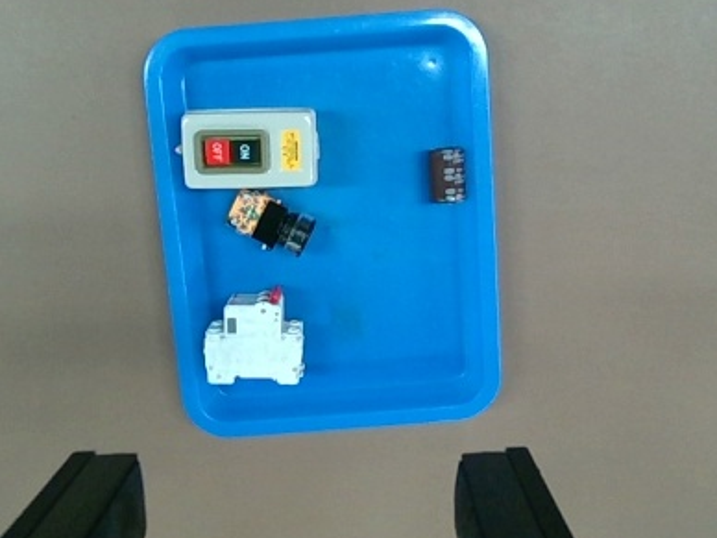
the spot at pixel (185,520) depth from viewpoint: 655 millimetres
the small dark block at pixel (449,176) depth: 558 millimetres
dist the grey switch box at pixel (250,150) to the spot at pixel (451,335): 234 millimetres
distance camera to the grey switch box at pixel (250,150): 518 millimetres
est. distance the white breaker at pixel (252,342) to the blue tray at pixel (479,232): 201 millimetres
the blue tray at pixel (479,232) range from camera: 569 millimetres
the spot at pixel (370,293) depth (from camera): 605 millimetres
distance from camera to the white breaker at pixel (252,342): 575 millimetres
